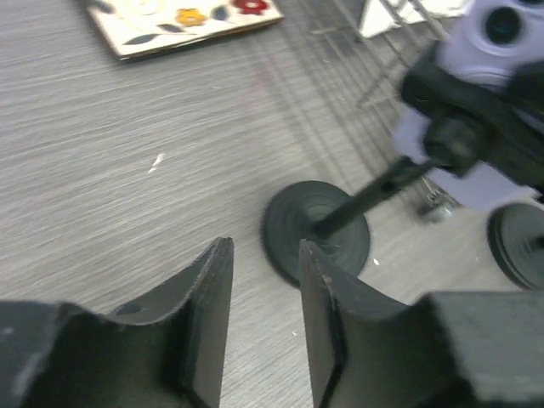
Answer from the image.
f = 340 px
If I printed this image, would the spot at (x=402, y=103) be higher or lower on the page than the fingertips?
In the image, the spot at (x=402, y=103) appears higher than the fingertips.
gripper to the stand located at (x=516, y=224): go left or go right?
Right.
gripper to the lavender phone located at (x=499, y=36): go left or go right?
Right.
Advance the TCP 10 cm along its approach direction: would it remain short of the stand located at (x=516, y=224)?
yes
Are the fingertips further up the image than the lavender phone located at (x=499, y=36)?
No.
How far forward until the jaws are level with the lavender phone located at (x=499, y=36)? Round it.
I'd say 4 cm.
